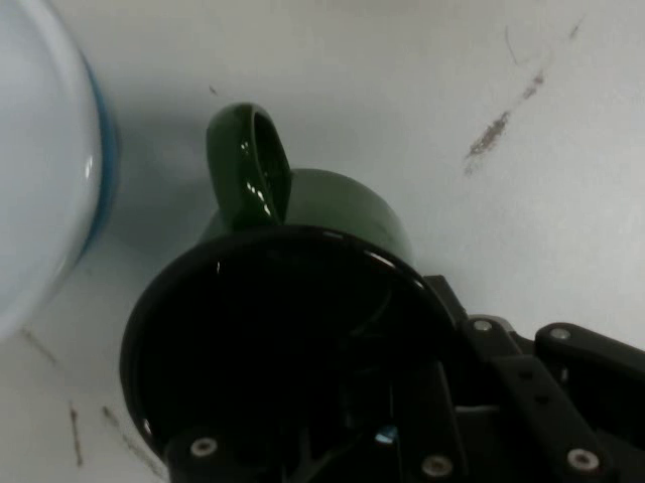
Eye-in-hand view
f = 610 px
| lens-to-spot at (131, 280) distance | 26 centimeters. |
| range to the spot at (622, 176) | 24 centimeters. |
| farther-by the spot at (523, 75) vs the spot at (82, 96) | 6 centimeters. |
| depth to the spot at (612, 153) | 24 centimeters. |
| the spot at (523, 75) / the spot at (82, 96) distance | 16 centimeters. |
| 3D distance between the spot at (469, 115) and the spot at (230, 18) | 10 centimeters. |
